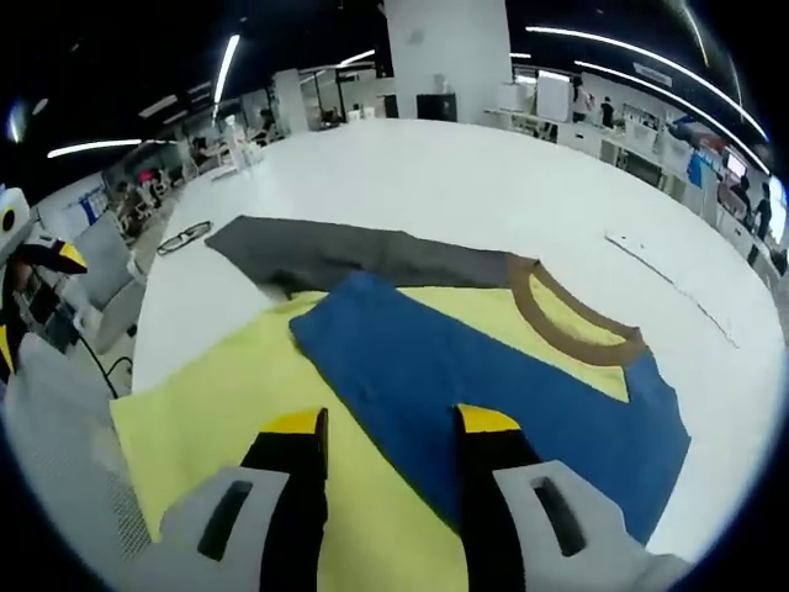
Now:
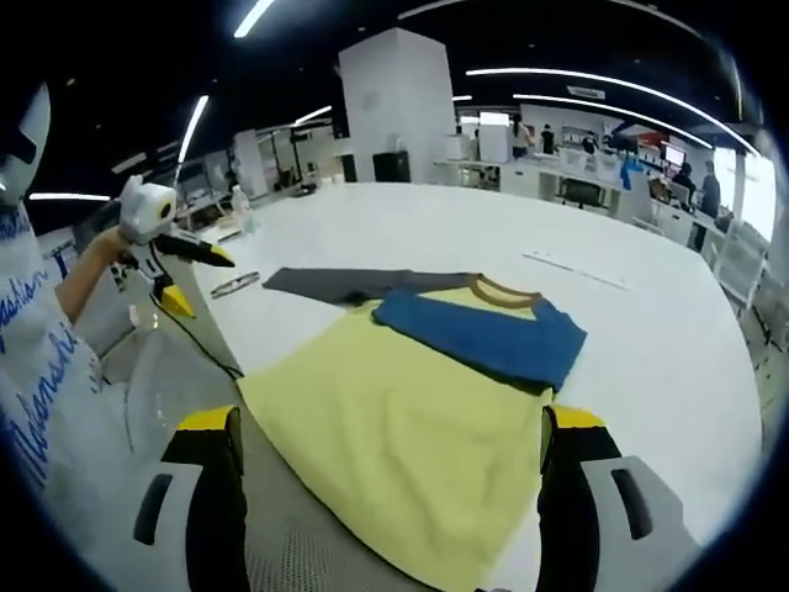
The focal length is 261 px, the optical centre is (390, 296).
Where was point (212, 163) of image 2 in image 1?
[251, 102]
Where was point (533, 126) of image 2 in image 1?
[593, 95]
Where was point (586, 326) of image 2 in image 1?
[689, 422]
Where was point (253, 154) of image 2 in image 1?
[294, 94]
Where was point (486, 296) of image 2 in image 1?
[542, 320]
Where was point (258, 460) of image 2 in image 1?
[122, 515]
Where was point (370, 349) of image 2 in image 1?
[262, 410]
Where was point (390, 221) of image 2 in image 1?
[408, 157]
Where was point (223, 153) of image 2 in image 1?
[262, 92]
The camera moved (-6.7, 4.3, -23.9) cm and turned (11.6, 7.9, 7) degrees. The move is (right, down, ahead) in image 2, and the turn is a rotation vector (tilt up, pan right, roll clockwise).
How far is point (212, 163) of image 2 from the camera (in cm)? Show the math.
Match in image 1: (251, 102)
Lens distortion: too large to triangulate
Depth by eye ≈ 415.9 cm
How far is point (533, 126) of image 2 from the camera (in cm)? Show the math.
Match in image 1: (593, 95)
Lens distortion: too large to triangulate
Depth by eye ≈ 467.3 cm
